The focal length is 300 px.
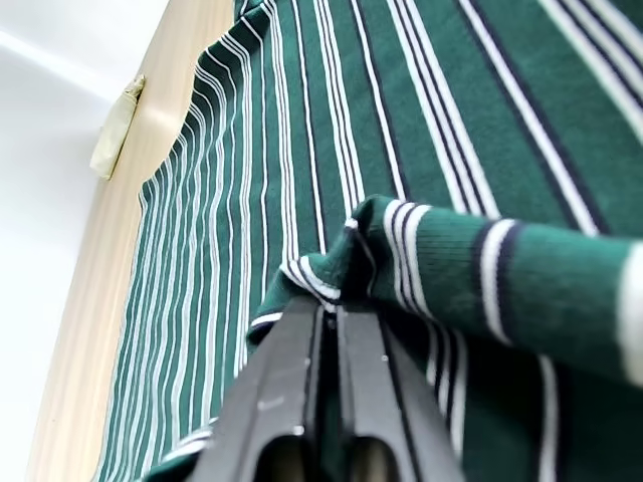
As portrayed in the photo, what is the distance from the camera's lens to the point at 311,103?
0.153 meters

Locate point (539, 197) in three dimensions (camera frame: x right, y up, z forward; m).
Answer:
(0.056, 0.018, 0.080)

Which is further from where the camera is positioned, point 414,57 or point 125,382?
point 125,382

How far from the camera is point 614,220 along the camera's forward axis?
6.8cm

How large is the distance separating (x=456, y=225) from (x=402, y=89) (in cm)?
7.6

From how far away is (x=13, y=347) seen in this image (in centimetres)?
53.7

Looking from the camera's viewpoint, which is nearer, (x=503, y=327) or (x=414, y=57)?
(x=503, y=327)

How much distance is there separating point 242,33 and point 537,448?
30.0 centimetres

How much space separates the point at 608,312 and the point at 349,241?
51mm

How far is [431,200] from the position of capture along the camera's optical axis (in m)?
0.099

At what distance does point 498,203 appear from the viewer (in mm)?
86

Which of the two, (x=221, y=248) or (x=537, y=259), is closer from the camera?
(x=537, y=259)

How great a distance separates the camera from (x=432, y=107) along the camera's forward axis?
0.109m

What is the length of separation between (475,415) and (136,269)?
0.361 meters

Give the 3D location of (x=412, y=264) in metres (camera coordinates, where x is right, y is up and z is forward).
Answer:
(0.023, 0.000, 0.080)

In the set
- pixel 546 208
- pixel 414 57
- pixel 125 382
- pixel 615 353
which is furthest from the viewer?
pixel 125 382

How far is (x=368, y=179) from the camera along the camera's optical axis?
0.392 feet

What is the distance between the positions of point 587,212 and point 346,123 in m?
0.099

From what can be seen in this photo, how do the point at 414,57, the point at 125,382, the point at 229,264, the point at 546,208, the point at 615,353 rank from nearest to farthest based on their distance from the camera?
the point at 615,353 → the point at 546,208 → the point at 414,57 → the point at 229,264 → the point at 125,382

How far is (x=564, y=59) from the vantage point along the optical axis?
0.273 ft

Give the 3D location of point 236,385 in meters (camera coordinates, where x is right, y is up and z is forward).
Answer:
(-0.018, -0.023, 0.059)

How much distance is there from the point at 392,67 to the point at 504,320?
0.111 m

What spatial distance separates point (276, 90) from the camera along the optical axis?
188mm
